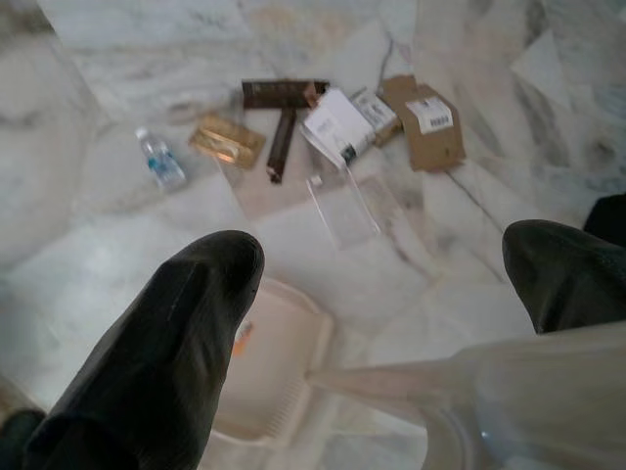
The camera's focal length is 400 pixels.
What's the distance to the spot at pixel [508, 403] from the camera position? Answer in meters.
In this image, the depth of the spot at pixel [508, 403] is roughly 0.06 m.
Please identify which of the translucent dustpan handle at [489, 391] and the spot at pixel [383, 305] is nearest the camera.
When the translucent dustpan handle at [489, 391] and the spot at pixel [383, 305] are compared by distance to the camera, the closer is the translucent dustpan handle at [489, 391].
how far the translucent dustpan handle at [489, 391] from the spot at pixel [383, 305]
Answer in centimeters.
The distance of the translucent dustpan handle at [489, 391] from the spot at pixel [383, 305] is about 76 cm.
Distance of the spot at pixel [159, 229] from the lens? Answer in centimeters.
In this image, the depth of the spot at pixel [159, 229] is roughly 74 cm.
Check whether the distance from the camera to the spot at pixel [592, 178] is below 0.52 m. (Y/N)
N
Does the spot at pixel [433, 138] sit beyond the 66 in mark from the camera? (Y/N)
N
